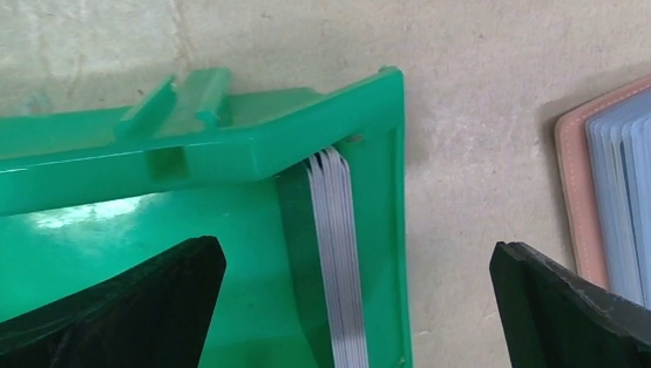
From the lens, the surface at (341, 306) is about 14 centimeters away.
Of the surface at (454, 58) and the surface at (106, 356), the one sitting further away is the surface at (454, 58).
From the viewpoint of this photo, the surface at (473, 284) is 21 centimeters away.
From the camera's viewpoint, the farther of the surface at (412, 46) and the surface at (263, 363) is the surface at (263, 363).
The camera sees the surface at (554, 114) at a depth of 18 centimeters.
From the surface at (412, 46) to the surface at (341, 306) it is 9 centimeters.
